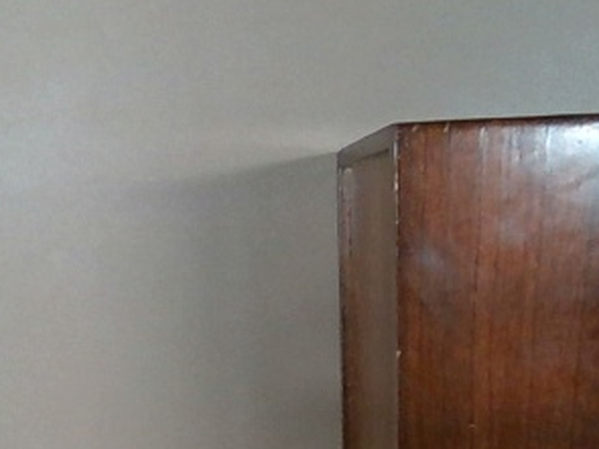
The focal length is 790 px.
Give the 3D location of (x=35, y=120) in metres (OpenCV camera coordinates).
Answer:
(-0.201, -0.079, 0.588)

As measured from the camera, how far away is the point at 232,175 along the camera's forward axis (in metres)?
0.60

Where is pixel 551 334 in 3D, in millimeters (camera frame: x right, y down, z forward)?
(123, 55, 408)

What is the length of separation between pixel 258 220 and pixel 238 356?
10.6 centimetres

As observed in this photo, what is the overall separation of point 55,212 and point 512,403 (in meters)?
0.36

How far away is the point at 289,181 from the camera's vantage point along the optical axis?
60.5 centimetres

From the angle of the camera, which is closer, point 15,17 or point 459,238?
point 459,238

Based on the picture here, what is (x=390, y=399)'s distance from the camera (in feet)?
1.38

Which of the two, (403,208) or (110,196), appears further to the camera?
(110,196)

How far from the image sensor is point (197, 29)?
0.60 m

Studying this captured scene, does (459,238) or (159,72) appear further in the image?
(159,72)

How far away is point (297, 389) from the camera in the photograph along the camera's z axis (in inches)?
23.98

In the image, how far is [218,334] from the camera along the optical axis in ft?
1.98

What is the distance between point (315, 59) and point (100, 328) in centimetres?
25.9

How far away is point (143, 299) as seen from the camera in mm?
598

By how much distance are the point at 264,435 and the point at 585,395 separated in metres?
0.27

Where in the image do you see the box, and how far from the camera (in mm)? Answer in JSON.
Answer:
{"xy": [595, 429], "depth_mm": 412}

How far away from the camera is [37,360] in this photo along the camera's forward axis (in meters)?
0.59
